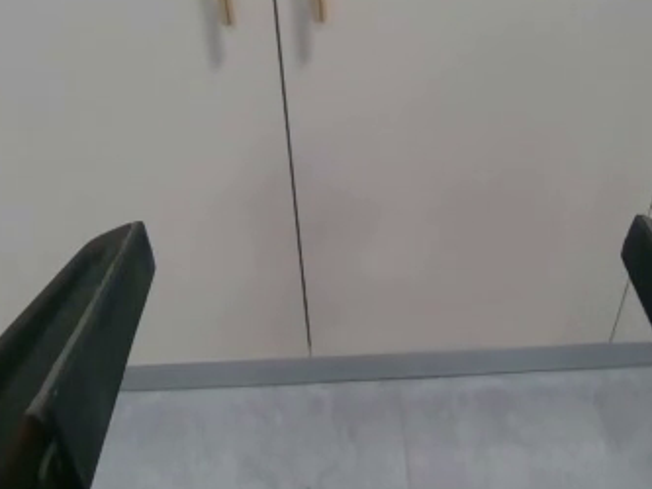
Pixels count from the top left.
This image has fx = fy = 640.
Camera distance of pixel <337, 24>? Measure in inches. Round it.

24

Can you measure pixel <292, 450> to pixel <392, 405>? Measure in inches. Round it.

6

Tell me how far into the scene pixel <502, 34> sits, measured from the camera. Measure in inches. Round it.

24

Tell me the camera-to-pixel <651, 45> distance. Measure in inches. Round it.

25

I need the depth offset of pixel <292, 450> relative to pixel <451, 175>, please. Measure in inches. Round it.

7

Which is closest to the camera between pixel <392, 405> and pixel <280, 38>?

pixel <280, 38>

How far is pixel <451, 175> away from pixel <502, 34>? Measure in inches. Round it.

6

